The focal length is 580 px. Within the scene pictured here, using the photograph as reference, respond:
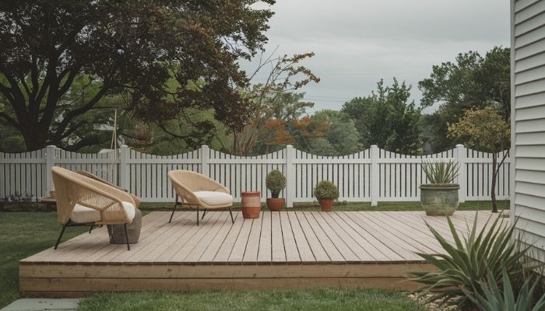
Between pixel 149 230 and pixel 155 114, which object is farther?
pixel 155 114

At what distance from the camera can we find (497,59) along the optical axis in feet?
89.7

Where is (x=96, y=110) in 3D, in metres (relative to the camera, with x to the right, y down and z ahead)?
(-5.79, -1.47, 18.92)

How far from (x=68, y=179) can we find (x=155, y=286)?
4.32 ft

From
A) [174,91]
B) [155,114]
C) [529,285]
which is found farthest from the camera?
[174,91]

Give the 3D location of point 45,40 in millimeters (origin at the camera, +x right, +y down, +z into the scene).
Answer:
(-4429, -2241, 11242)

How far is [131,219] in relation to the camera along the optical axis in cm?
538

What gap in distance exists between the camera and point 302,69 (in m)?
18.7

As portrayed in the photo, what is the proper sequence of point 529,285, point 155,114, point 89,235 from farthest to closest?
point 155,114
point 89,235
point 529,285

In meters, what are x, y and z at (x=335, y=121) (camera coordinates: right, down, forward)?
(3.57, -1.93, 32.81)

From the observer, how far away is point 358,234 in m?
6.50

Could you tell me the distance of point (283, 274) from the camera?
467 cm

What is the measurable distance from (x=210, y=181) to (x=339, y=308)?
436 centimetres

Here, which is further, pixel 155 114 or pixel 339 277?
pixel 155 114

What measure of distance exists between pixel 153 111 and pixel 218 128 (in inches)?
315

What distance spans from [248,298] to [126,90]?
974cm

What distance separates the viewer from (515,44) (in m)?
4.62

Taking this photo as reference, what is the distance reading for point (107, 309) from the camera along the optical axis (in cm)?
407

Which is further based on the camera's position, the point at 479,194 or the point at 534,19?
the point at 479,194

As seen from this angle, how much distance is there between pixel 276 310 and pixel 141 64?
875 cm

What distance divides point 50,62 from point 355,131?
868 inches

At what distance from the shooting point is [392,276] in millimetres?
4680

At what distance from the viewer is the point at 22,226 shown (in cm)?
905
